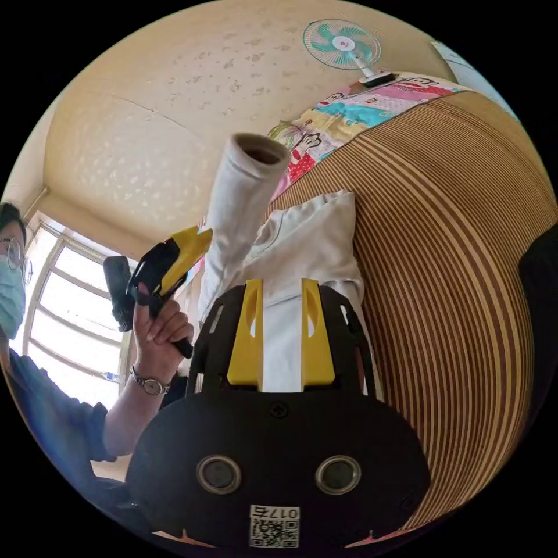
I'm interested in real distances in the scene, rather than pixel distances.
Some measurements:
Any idea how far the point at (402,207) is from the point at (369,172)? 0.129 m
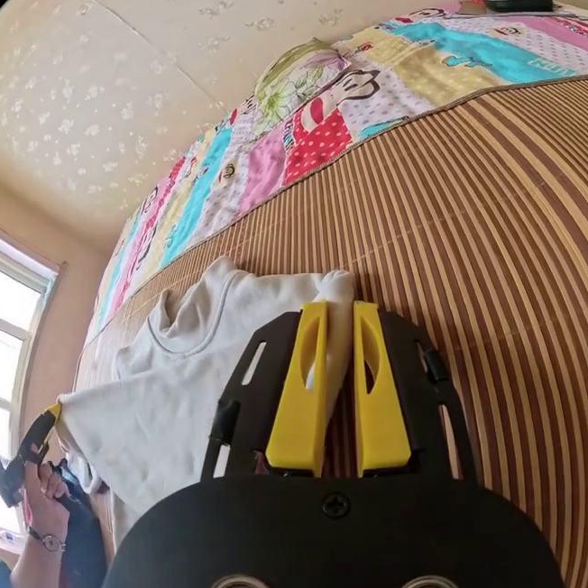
Any idea how far the point at (392,115) is from the point at (256,219)? 0.218 m
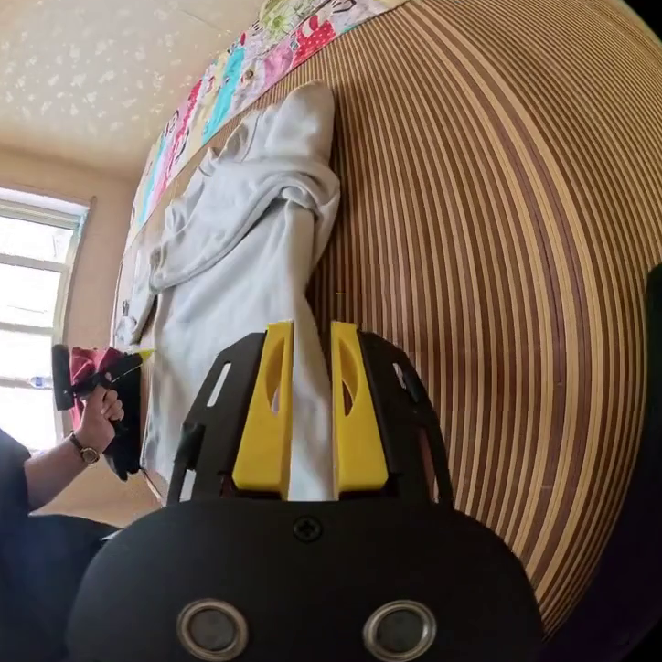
Any idea how far the point at (267,546) is from the point at (429,283)? 0.173 m
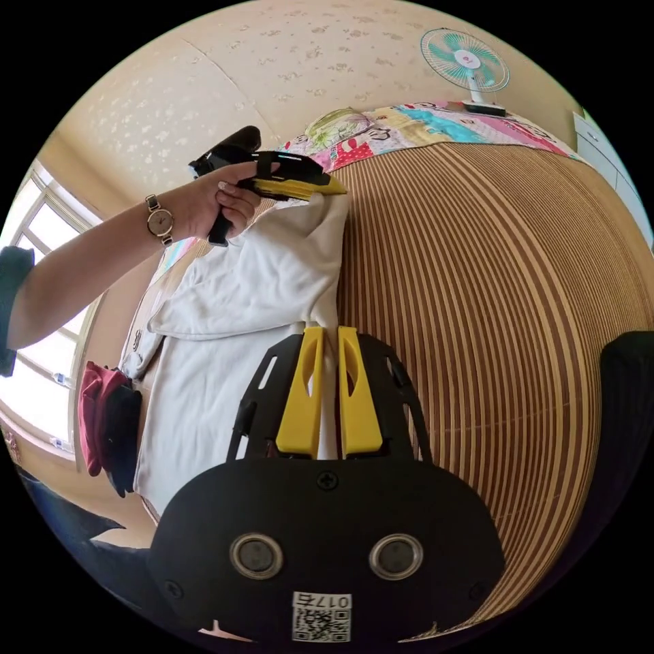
Any idea how far the point at (425,210) is from the point at (390,328)? 0.180 m
